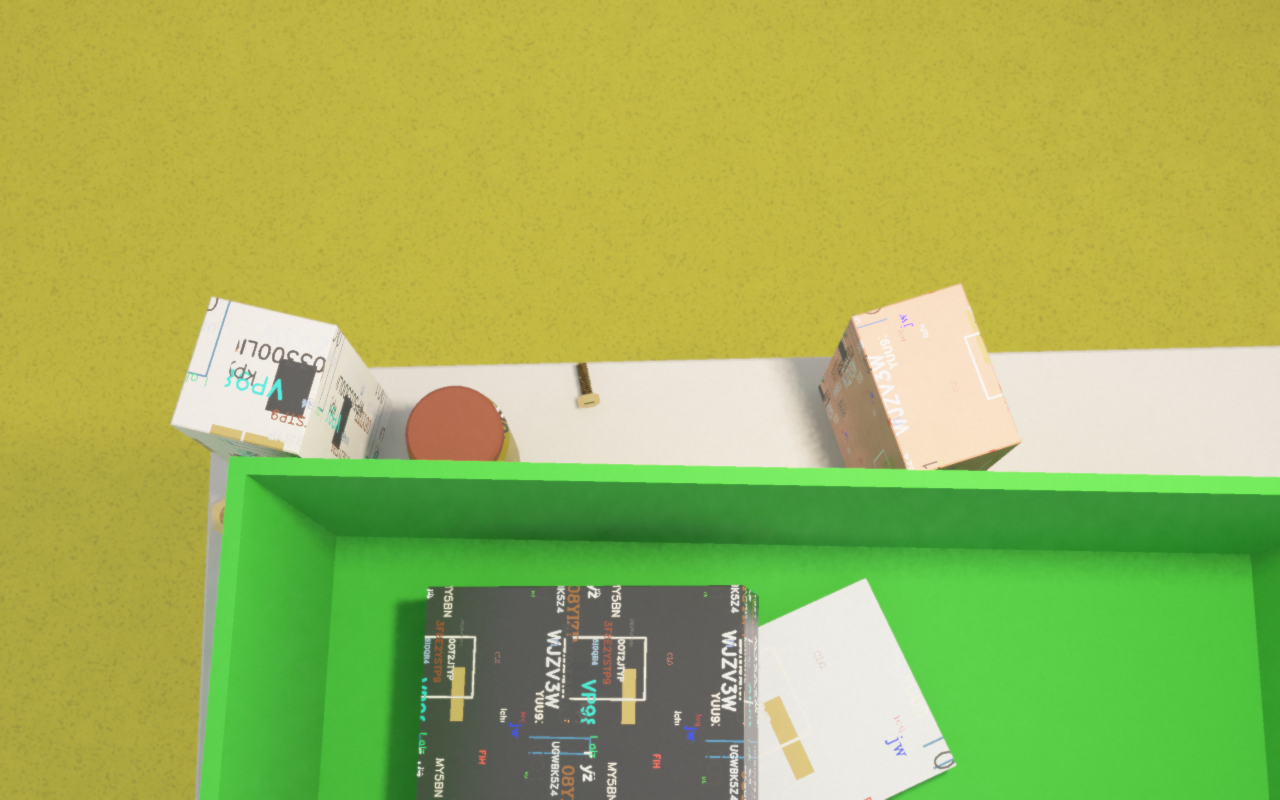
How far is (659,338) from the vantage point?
76.81 inches

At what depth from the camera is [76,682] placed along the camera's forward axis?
72.82 inches

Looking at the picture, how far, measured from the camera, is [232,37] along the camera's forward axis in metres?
2.056

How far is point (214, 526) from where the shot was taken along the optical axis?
0.924 metres

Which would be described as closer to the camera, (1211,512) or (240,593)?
(240,593)

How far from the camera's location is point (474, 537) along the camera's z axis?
3.037 ft

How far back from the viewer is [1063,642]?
0.915 m

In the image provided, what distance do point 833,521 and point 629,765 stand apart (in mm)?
179

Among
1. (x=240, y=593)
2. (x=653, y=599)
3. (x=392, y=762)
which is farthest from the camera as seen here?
(x=392, y=762)

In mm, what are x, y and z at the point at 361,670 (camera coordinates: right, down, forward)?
(-174, 169, 913)

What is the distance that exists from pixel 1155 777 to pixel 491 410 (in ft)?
1.523

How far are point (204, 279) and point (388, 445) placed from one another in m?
1.125

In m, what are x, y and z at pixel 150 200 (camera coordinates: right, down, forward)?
(-0.671, -0.273, 2.000)

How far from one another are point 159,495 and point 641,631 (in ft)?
4.065

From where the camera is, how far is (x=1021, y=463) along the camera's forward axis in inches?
37.20

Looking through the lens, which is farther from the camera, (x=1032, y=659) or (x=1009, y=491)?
(x=1032, y=659)

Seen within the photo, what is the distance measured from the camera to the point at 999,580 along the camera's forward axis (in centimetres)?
92.5
